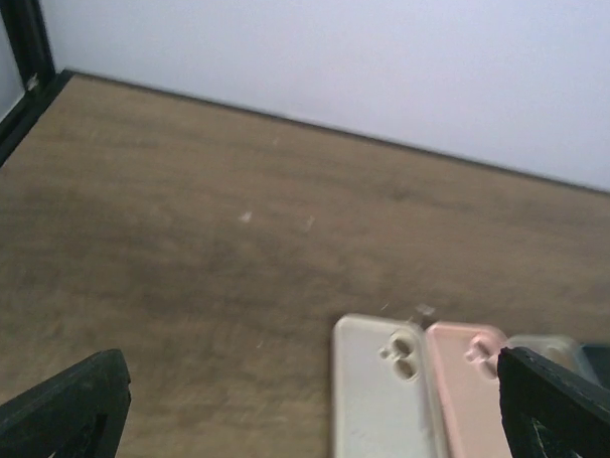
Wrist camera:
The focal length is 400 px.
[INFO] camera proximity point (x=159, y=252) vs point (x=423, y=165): Point (x=159, y=252).
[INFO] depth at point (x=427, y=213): 44.2 centimeters.
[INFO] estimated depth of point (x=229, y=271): 32.9 centimeters.
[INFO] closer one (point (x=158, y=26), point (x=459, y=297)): Point (x=459, y=297).
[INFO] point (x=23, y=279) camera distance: 28.2 centimeters.
